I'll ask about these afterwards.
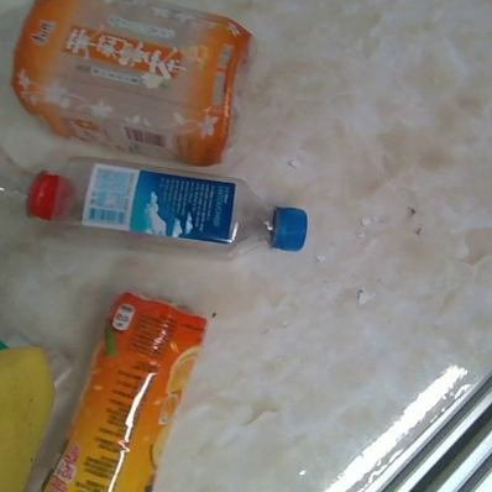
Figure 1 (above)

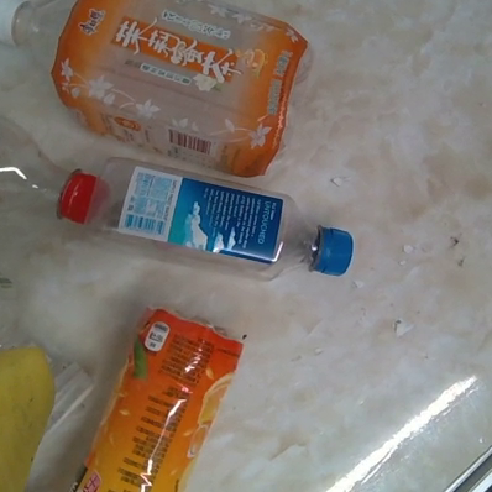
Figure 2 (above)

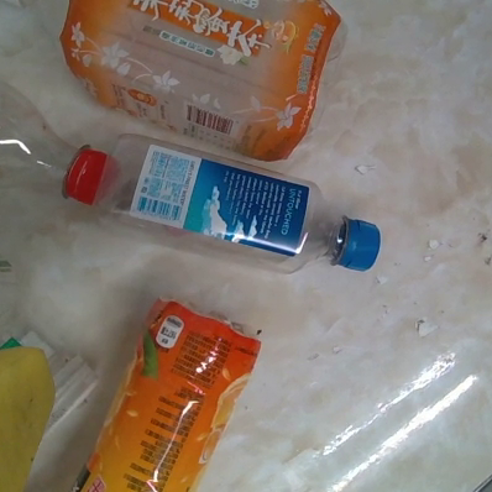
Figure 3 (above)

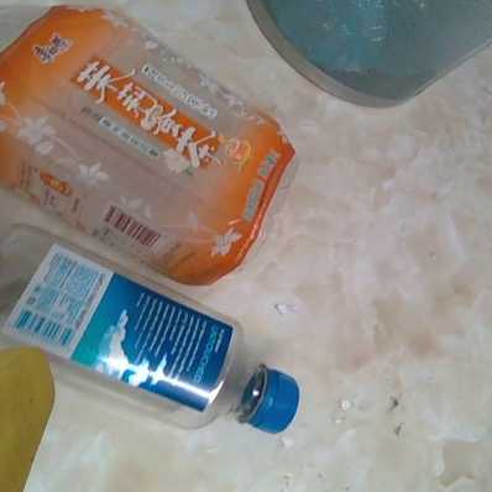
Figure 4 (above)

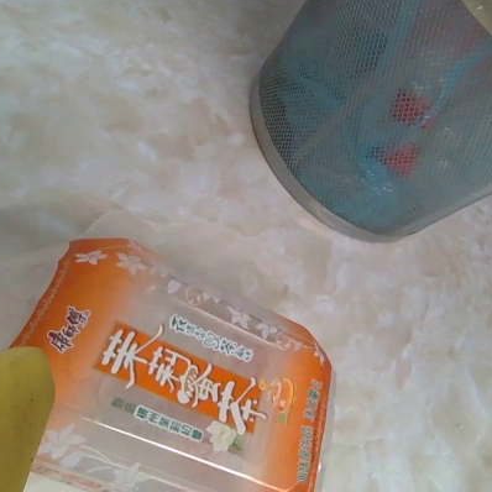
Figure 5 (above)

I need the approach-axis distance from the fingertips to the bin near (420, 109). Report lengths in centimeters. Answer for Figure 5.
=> 24
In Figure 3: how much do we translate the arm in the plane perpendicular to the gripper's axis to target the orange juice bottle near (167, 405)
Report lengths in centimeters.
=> 6 to the left / 11 down
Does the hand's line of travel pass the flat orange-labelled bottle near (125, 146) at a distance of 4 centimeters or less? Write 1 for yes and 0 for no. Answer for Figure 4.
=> 0
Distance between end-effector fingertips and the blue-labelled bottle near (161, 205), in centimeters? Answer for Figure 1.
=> 23
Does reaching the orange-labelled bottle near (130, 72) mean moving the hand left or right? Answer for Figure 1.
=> left
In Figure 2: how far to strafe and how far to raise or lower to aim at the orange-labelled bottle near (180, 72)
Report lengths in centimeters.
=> 7 to the left / 1 up
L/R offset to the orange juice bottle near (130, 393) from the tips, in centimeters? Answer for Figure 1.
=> 9 to the left
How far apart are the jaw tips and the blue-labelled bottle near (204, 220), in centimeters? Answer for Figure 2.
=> 20
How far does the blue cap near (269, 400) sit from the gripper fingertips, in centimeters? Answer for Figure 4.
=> 17
